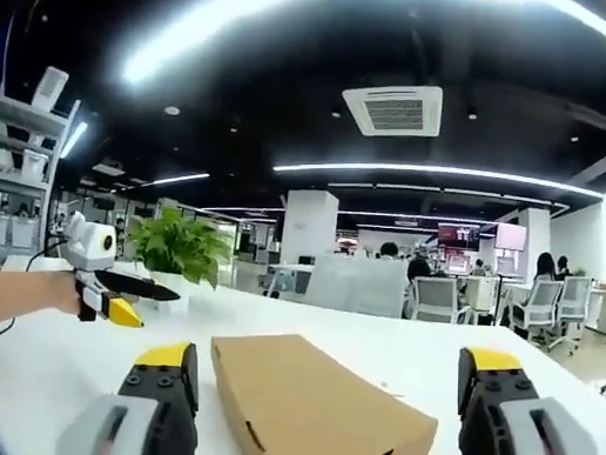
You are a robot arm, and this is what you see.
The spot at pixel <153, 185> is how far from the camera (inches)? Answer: 196.8
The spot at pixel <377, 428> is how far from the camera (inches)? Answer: 6.0
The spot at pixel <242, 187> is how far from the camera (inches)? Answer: 214.1
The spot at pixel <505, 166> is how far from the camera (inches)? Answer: 113.5
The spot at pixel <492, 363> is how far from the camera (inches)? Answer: 2.7
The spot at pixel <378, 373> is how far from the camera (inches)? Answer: 17.1
